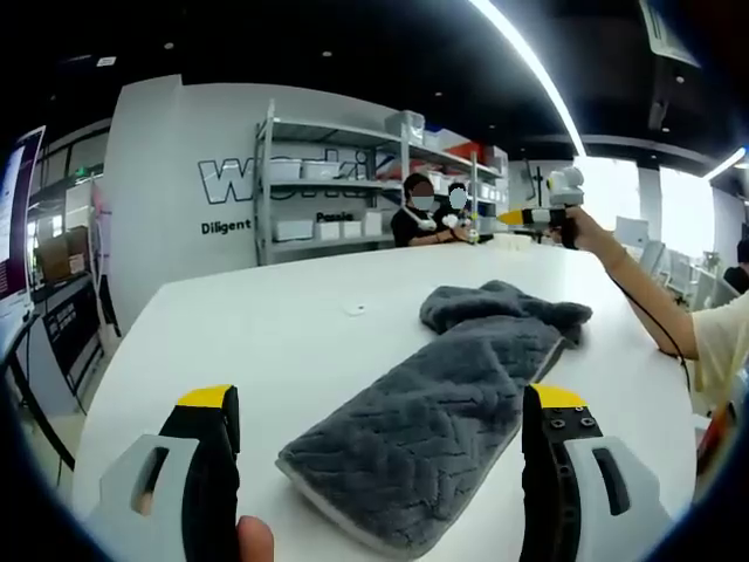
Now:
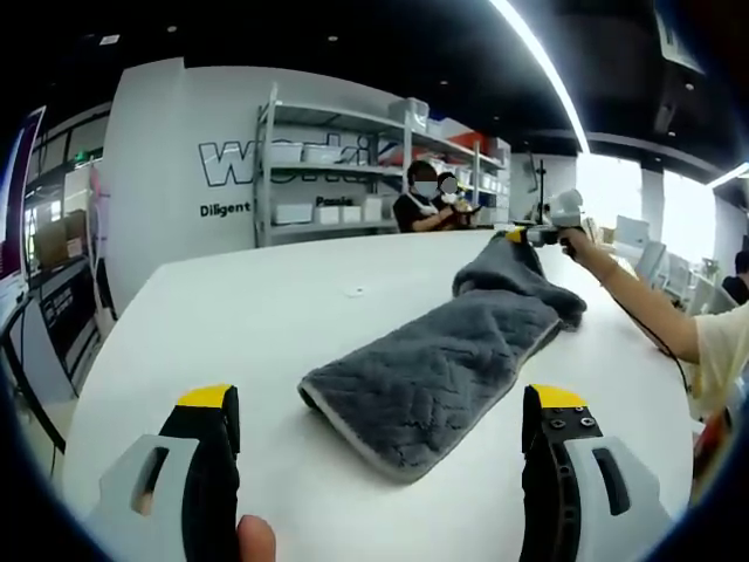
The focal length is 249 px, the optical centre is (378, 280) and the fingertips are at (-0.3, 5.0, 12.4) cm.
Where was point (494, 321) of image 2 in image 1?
[495, 355]
